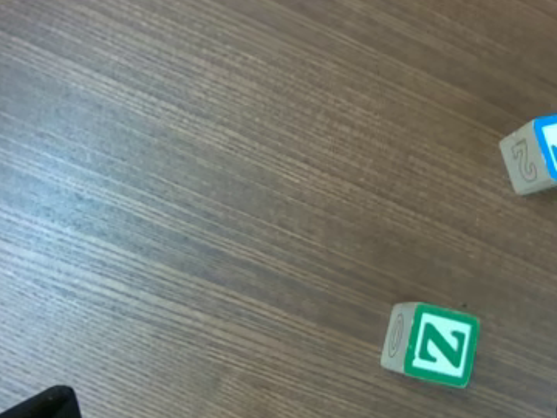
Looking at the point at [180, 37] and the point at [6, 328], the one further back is the point at [180, 37].
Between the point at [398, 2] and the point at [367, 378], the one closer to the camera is the point at [367, 378].
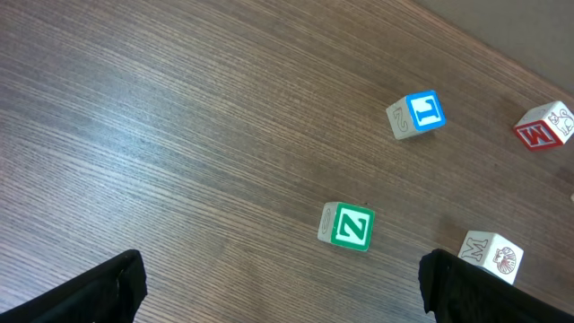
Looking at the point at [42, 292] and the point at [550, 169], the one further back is the point at [550, 169].
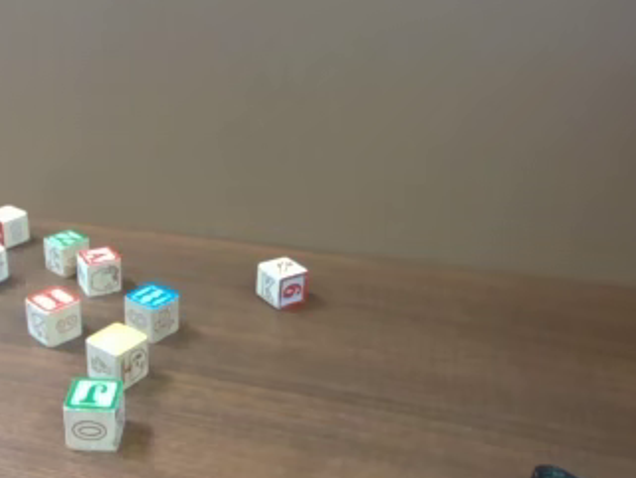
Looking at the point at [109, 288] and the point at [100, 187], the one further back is the point at [100, 187].
